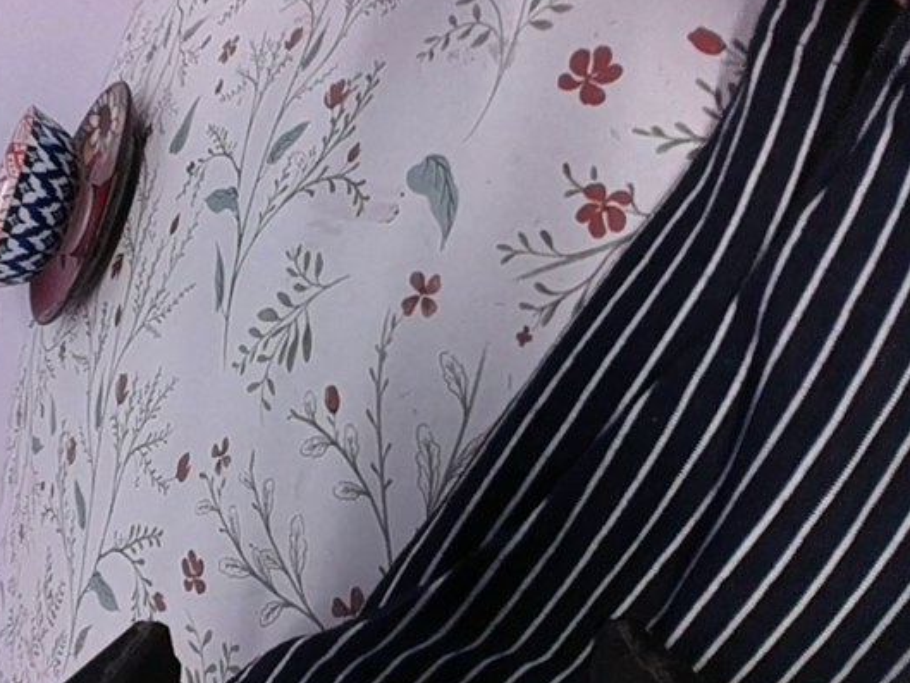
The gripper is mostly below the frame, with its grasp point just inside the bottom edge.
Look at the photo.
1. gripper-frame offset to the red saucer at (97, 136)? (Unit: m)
0.196 to the left / 0.076 up / 0.316 forward
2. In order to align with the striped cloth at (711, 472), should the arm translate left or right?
right
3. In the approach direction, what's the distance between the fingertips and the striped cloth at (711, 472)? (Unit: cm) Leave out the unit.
0.9
